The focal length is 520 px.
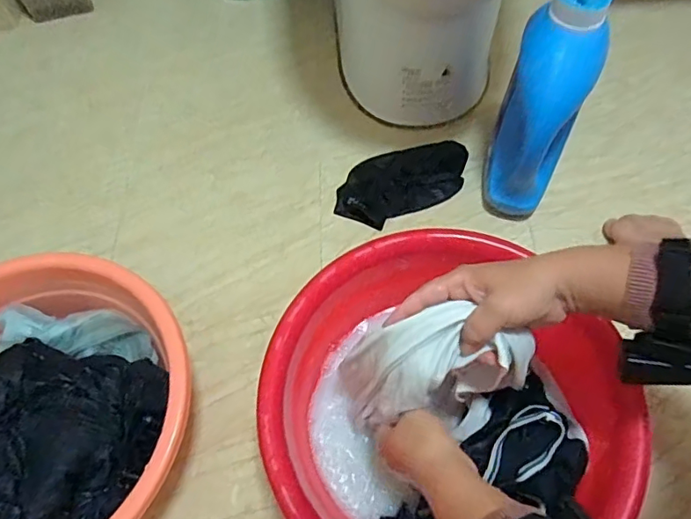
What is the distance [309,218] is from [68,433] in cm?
39.8

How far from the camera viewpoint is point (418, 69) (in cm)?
74.5

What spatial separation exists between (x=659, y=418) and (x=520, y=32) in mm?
644

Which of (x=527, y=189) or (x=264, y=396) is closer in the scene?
(x=264, y=396)

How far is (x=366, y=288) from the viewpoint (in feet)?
1.997

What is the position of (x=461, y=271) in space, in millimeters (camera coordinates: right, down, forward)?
(101, 10, 456)

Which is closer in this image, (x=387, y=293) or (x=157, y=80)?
(x=387, y=293)

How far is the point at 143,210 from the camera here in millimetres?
767

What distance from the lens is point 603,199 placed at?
0.759 metres

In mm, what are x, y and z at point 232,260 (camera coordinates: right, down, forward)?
(-156, 2, 725)

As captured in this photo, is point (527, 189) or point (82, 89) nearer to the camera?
point (527, 189)

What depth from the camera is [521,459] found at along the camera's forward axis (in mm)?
535

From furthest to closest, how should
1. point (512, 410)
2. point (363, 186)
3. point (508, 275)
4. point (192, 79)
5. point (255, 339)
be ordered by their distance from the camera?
point (192, 79) → point (363, 186) → point (255, 339) → point (512, 410) → point (508, 275)

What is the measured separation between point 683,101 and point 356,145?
0.526 metres

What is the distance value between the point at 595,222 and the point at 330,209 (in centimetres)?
37.7

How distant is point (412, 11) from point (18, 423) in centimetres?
63.1

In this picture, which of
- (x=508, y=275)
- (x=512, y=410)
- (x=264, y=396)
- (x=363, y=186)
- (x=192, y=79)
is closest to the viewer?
(x=508, y=275)

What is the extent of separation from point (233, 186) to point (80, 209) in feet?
0.731

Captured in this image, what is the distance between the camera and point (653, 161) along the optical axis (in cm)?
78.3

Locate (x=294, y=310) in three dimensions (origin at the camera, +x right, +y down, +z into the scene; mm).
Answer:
(-54, 54, 552)

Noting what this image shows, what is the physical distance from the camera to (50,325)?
0.590m

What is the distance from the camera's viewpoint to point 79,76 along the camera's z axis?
890mm

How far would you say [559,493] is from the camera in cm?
51.0
